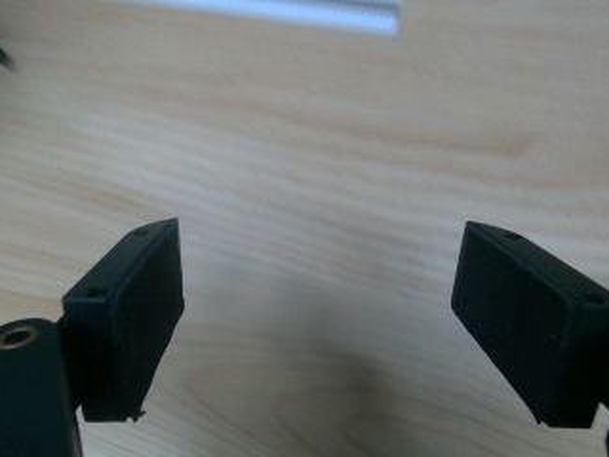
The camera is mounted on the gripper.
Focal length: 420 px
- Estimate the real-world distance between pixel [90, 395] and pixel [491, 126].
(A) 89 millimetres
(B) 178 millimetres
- (B) 178 millimetres
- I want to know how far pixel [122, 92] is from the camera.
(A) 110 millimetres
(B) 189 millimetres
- (B) 189 millimetres
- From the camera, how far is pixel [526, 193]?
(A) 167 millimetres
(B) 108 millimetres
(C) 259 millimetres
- (A) 167 millimetres
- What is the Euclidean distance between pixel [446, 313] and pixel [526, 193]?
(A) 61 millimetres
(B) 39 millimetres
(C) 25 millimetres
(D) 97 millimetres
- (A) 61 millimetres
